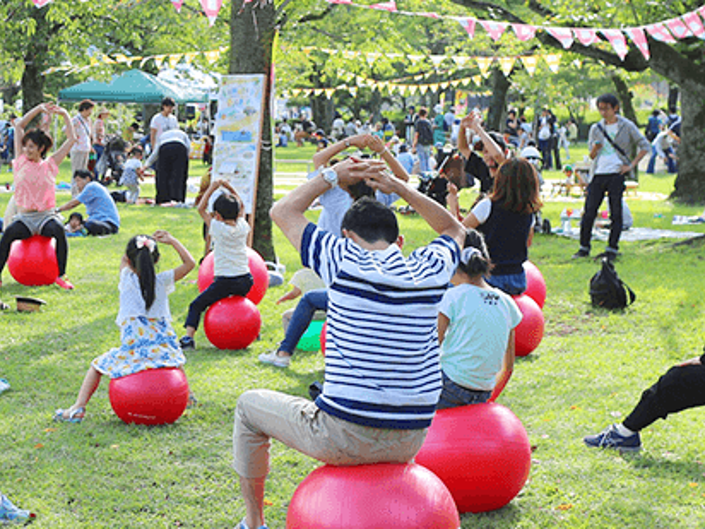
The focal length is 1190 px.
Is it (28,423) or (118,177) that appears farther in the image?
(118,177)

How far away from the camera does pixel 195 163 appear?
3762cm

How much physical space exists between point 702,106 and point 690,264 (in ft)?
24.7

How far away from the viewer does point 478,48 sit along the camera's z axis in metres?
33.5

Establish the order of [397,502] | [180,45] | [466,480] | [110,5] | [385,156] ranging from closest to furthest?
[397,502], [466,480], [385,156], [110,5], [180,45]

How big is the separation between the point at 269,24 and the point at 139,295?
20.3 ft

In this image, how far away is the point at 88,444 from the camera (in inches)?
263

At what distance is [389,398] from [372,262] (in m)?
0.52

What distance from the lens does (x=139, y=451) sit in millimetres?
6558

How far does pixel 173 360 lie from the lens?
7015 mm

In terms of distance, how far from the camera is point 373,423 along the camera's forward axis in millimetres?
4675

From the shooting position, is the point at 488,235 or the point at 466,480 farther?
the point at 488,235

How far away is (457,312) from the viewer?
5.96 meters

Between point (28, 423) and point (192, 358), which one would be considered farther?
point (192, 358)

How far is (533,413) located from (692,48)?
10.3m

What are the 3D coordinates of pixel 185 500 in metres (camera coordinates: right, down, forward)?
(-0.81, 1.15, 5.78)

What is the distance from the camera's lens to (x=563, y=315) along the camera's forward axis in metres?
11.2

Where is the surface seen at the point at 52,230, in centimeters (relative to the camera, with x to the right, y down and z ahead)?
(-306, -35, 1197)

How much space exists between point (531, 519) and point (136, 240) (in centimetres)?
290

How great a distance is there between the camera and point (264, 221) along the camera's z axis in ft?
43.2

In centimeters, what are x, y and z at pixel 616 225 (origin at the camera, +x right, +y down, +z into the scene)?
(304, -46, 1455)

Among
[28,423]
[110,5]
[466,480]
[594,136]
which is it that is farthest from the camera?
[110,5]

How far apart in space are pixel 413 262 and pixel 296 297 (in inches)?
264
